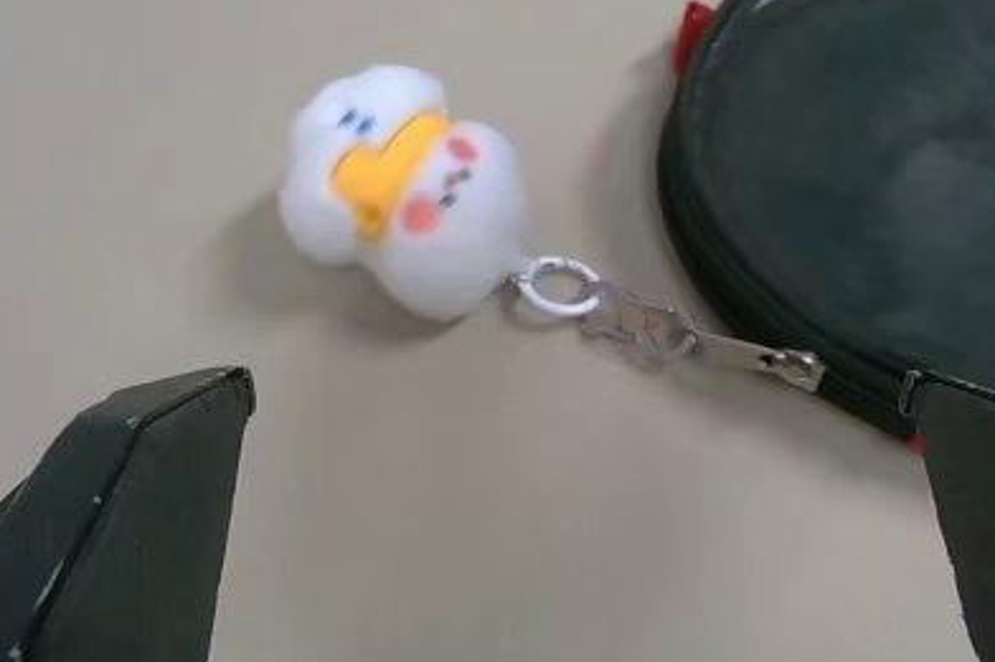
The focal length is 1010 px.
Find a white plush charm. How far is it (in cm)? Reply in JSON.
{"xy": [402, 191], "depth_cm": 23.5}
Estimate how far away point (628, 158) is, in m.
0.28
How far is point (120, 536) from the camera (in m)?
0.07
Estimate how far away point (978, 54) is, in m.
0.24
